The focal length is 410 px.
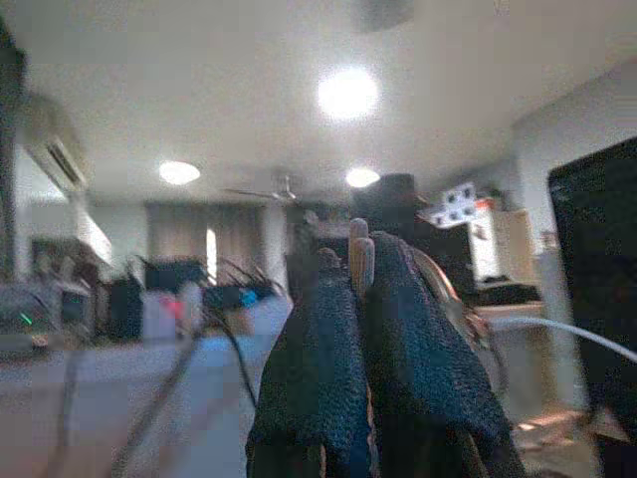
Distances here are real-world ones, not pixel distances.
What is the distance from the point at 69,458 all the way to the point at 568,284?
640mm

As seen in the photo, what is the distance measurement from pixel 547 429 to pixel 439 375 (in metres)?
0.744

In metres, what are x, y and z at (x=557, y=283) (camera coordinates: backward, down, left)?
(-0.586, 0.060, -0.341)

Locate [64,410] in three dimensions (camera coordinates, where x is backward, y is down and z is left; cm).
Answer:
(-42.0, 17.6, 27.0)

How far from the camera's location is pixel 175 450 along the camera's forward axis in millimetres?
455

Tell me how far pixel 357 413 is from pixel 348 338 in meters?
0.012

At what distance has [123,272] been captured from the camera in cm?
52.9

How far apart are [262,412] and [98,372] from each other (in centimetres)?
45.4

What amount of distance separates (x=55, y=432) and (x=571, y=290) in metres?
0.648

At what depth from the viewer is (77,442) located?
419 millimetres

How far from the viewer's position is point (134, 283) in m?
0.523

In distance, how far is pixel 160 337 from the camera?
1.660 feet

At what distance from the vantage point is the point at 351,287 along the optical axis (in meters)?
0.080

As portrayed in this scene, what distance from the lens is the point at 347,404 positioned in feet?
0.189

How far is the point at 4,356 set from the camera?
37.8 centimetres

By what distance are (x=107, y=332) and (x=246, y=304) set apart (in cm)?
17.4

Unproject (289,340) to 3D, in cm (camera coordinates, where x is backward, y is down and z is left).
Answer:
(-6.8, 1.7, 0.6)

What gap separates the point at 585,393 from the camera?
551mm
